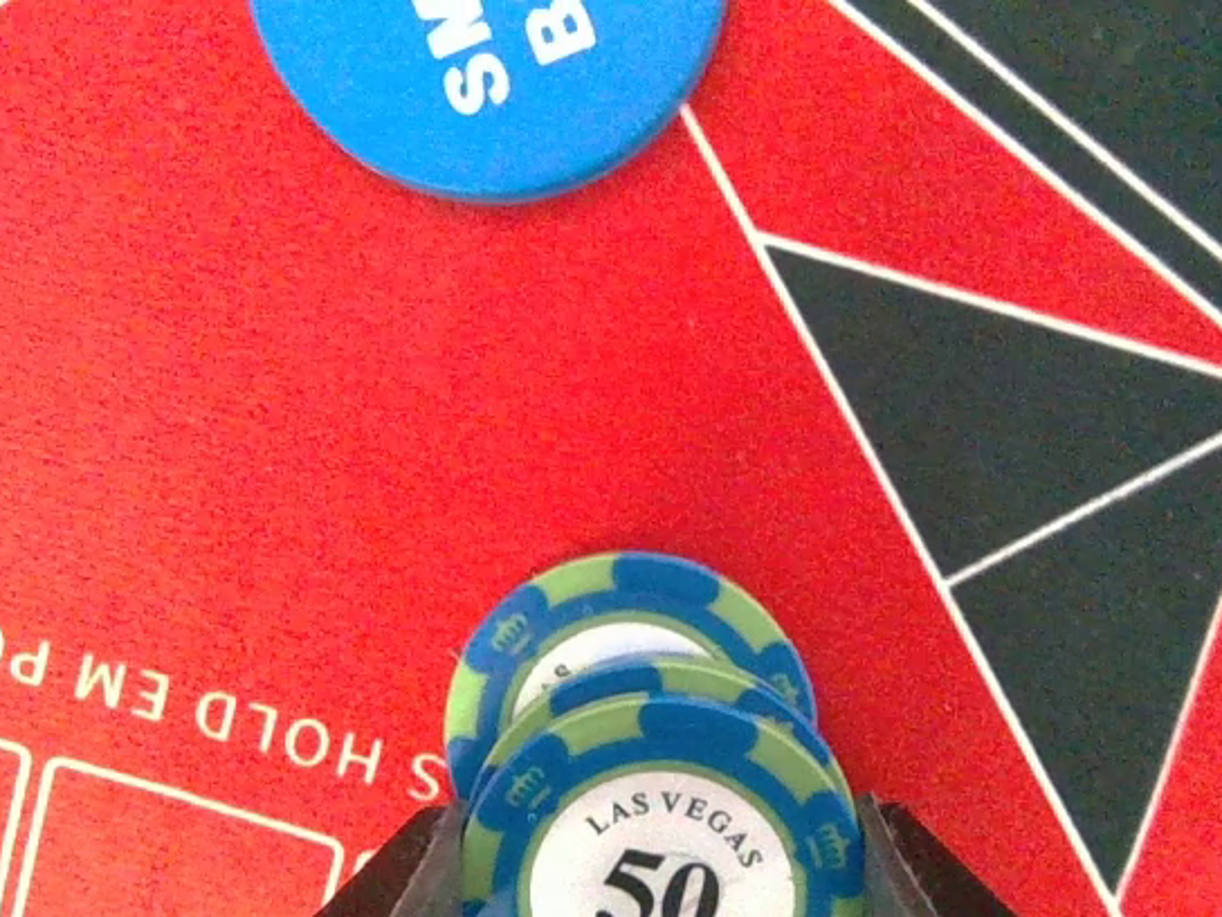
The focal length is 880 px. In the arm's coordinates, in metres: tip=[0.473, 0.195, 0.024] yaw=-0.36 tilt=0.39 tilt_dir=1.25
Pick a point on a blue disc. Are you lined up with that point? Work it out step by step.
Blue disc: pixel (466, 100)
Spot straight below the gripper: (659, 855)
Gap right in the image ~ -0.020 m
Gap up in the image ~ 0.079 m
Image right, in the arm's axes = (cos(yaw), sin(yaw)) = (cos(-0.36), sin(-0.36)) = (0.936, -0.352)
Image up, in the arm's axes = (-sin(yaw), cos(yaw)) = (0.352, 0.936)
Move = gap right * image right + gap up * image up = -0.020 * (0.936, -0.352) + 0.079 * (0.352, 0.936) = (0.009, 0.081) m
Target = tip + move = (0.473, 0.195) + (0.009, 0.081) = (0.482, 0.276) m
Length of the move = sqrt(0.009**2 + 0.081**2) = 0.081 m
Lined up (within 0.02 m)? 0.081 >= 0.02, so no
